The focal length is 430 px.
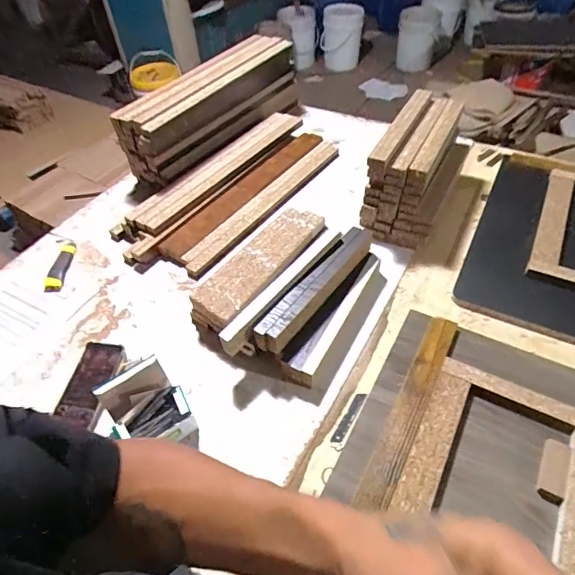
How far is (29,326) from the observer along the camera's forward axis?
835mm

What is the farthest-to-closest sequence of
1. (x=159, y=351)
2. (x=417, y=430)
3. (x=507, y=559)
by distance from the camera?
(x=159, y=351) → (x=417, y=430) → (x=507, y=559)

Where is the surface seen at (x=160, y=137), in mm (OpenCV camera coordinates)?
(-279, -329, 946)

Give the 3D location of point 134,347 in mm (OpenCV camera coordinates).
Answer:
(-288, 113, 813)

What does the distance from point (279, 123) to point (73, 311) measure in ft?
2.271

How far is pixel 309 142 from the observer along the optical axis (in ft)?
3.790

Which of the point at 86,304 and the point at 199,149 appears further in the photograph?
the point at 199,149

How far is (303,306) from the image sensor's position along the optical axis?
74.1 centimetres

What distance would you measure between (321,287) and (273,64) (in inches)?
25.93

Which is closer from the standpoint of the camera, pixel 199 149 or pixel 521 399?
pixel 521 399

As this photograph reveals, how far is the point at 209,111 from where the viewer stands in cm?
103.6

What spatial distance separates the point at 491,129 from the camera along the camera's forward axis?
1.803 metres

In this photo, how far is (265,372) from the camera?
0.770 metres

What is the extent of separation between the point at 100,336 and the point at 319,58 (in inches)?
93.59

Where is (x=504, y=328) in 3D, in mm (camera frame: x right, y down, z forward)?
(403, 76, 801)

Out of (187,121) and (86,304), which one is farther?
(187,121)

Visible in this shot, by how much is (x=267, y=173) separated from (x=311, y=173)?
0.120 meters

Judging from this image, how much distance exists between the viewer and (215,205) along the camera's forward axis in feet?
3.301

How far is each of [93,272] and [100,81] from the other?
144.4 cm

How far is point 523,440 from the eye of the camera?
2.159ft

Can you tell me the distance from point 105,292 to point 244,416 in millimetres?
400

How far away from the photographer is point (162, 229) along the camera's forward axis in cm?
94.8

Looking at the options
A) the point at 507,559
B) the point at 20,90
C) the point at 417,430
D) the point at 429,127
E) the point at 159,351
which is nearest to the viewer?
the point at 507,559
